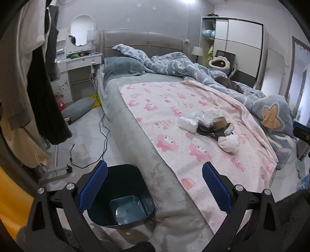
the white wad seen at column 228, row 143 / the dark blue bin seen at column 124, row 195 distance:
55.1 centimeters
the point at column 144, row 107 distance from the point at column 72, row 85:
156.1 centimeters
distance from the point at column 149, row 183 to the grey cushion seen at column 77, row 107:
127.9 centimeters
